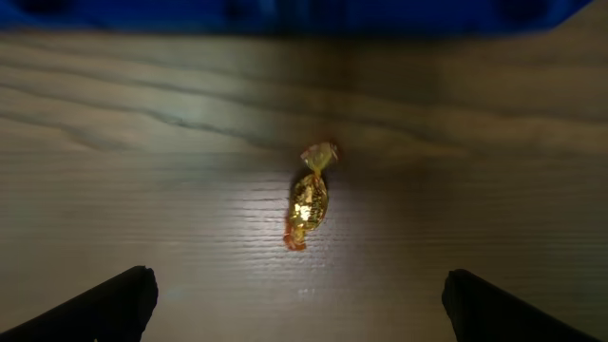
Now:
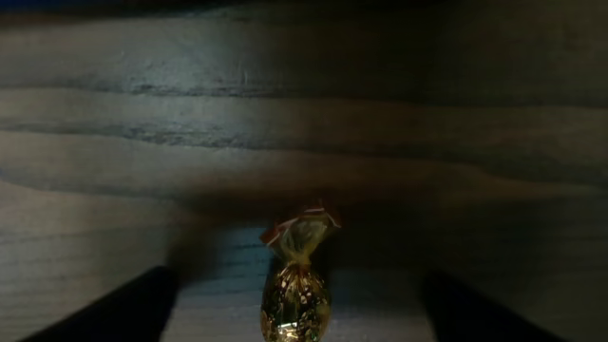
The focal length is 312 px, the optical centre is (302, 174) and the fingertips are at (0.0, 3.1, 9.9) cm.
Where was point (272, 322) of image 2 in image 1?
[297, 204]
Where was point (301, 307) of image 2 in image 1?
[314, 196]
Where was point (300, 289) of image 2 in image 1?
[314, 187]
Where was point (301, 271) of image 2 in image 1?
[315, 178]
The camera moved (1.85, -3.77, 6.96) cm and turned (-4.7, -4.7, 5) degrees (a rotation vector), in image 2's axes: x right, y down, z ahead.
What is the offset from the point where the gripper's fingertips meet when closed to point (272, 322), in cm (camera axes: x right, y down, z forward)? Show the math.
In image 1: (297, 204)
Lens distortion: small
Corrected for the turn = (297, 204) rotated by (4.7, 4.7, -5) degrees = (324, 178)
Shift in y = 178 - 322 = -144 px
Pixels from centre = 178 - 174 = 4 px
Depth = (focal length * move down - pixels from centre * move ahead) / shift = (312 * (-3.77) - 4 * 6.96) / (-144) = (-1176.24 - 27.84) / (-144) = -1204.08 / (-144) = 8.4 cm
Right of the camera = (x - centre x) * depth / focal length = (272 - 302) * 8.4 / 312 = -0.8 cm
Down from the camera = (y - centre y) * depth / focal length = (322 - 174) * 8.4 / 312 = 4.0 cm
From the fingertips = (right, down, depth) - fingertips = (-0.8, 4.0, 8.4) - (0.0, 3.1, 9.9) = (-0.8, 0.9, -1.5) cm
If I closed now, would that point be between the fingertips? yes
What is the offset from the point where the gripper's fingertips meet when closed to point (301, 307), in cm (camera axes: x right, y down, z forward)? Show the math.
In image 1: (314, 196)
Lens distortion: small
Corrected for the turn = (314, 196) rotated by (4.7, 4.7, -5) degrees = (340, 168)
Shift in y = 168 - 307 = -139 px
Pixels from centre = 168 - 174 = -6 px
Depth = (focal length * move down - pixels from centre * move ahead) / shift = (312 * (-3.77) - (-6) * 6.96) / (-139) = (-1176.24 - (-41.76)) / (-139) = -1134.48 / (-139) = 8.2 cm
Right of the camera = (x - centre x) * depth / focal length = (301 - 302) * 8.2 / 312 = 0.0 cm
Down from the camera = (y - centre y) * depth / focal length = (307 - 174) * 8.2 / 312 = 3.5 cm
From the fingertips = (right, down, depth) - fingertips = (0.0, 3.5, 8.2) - (0.0, 3.1, 9.9) = (0.0, 0.4, -1.7) cm
If I closed now, would that point be between the fingertips? yes
